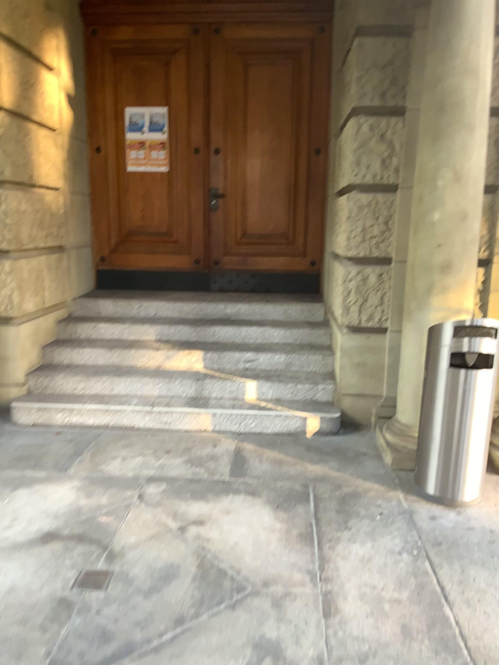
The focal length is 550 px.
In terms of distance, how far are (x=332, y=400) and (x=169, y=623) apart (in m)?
2.41

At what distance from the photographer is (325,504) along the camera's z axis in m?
3.00

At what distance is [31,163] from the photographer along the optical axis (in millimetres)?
4316

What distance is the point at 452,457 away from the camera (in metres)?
2.99

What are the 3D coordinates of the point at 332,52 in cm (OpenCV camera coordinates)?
(73, -238, 478)

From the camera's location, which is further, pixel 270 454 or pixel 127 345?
pixel 127 345

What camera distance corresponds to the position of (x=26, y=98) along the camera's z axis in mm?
4227

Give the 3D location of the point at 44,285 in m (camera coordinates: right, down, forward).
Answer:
(-1.71, -0.33, 4.60)

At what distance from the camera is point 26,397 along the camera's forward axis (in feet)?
13.8

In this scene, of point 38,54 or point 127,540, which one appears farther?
point 38,54

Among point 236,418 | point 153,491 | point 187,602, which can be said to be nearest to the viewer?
point 187,602

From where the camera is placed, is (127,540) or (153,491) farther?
(153,491)

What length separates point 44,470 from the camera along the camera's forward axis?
10.9ft

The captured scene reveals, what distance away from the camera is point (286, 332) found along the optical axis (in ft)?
15.6

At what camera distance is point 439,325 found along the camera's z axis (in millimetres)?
3029

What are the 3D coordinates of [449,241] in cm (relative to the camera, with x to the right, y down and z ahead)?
(120, -50, 328)

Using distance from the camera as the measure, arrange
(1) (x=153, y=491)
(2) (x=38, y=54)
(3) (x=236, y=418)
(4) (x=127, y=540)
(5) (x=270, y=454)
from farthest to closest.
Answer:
(2) (x=38, y=54) → (3) (x=236, y=418) → (5) (x=270, y=454) → (1) (x=153, y=491) → (4) (x=127, y=540)

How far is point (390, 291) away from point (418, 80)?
1328mm

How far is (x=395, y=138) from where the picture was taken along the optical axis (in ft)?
11.9

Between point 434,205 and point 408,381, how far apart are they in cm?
112

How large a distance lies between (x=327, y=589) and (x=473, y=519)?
3.39 ft

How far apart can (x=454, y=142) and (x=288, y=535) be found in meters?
2.38

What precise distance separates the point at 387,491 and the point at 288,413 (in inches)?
43.7
